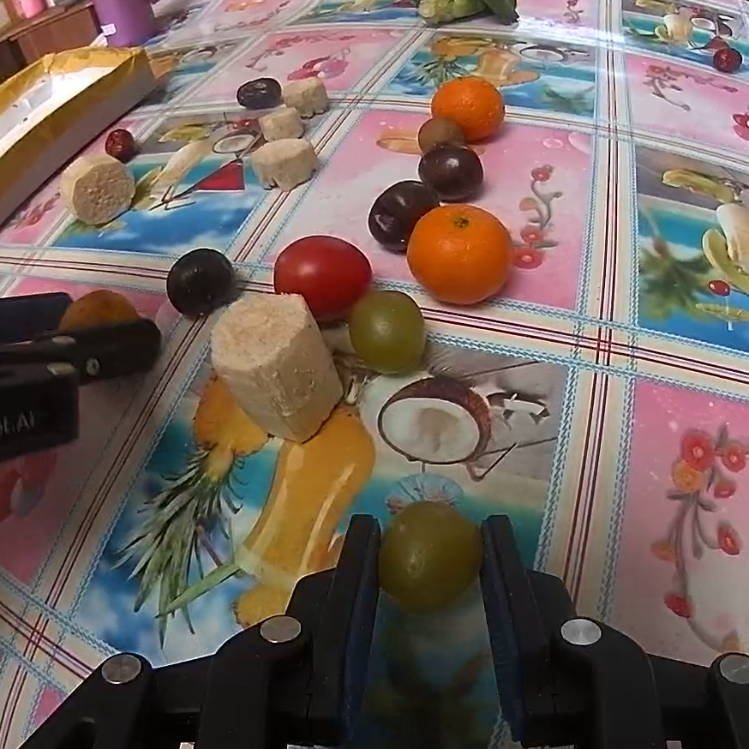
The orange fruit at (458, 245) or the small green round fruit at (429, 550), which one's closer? small green round fruit
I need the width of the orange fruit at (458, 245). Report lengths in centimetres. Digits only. 3.4
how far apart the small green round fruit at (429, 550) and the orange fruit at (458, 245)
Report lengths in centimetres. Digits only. 9.6
